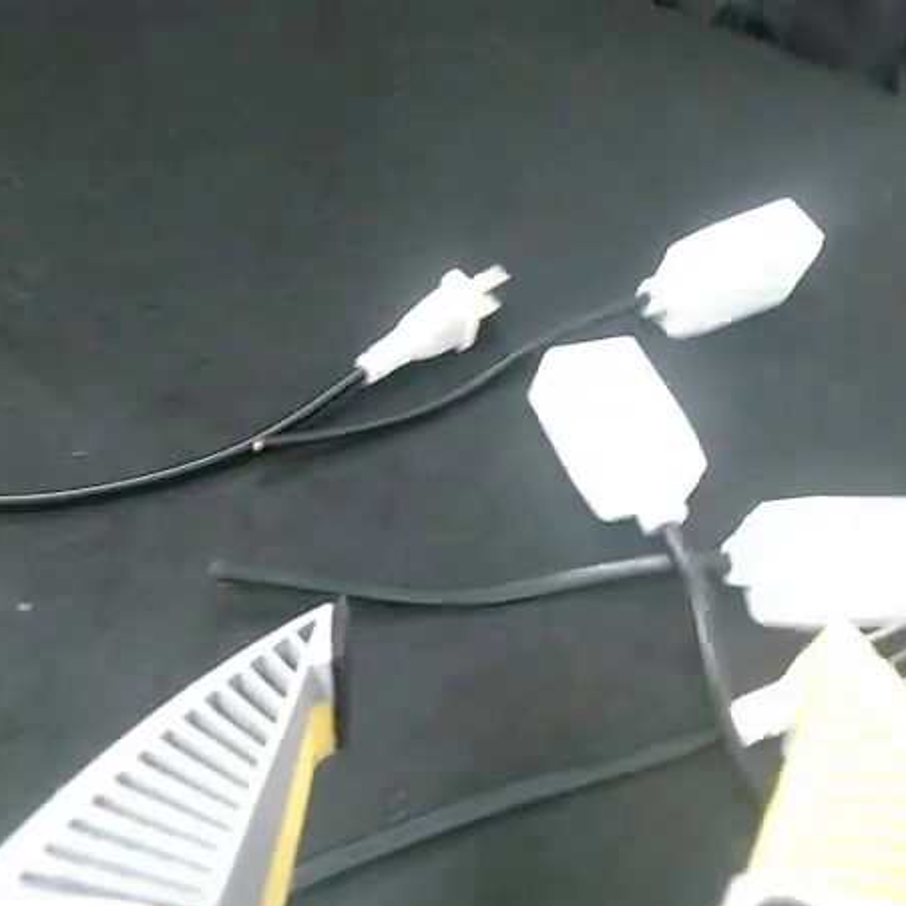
approx. length of one of the sockets:
2 in
depth of the plug:
10 in
